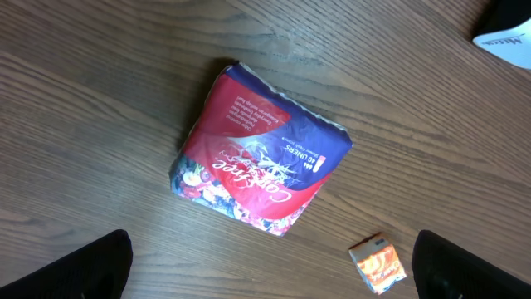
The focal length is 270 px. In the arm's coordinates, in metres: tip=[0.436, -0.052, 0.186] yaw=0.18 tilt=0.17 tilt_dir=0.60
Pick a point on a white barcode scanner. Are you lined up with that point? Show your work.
White barcode scanner: pixel (502, 37)
Spot straight below the gripper: (240, 130)
Offset right in the picture ≈ 0.238 m
Offset up in the picture ≈ 0.073 m
Picture right, in the arm's axes = (cos(yaw), sin(yaw)) = (cos(0.18), sin(0.18)) = (0.984, 0.179)
Picture up, in the arm's axes = (-sin(yaw), cos(yaw)) = (-0.179, 0.984)
Move = offset right × picture right + offset up × picture up = 0.238 × (0.984, 0.179) + 0.073 × (-0.179, 0.984) = (0.221, 0.114) m
Target = tip + move = (0.436, -0.052) + (0.221, 0.114) = (0.657, 0.062) m
Length of the move = √(0.221² + 0.114²) = 0.249 m
Lined up (within 0.02 m)? 0.249 ≥ 0.02, so no
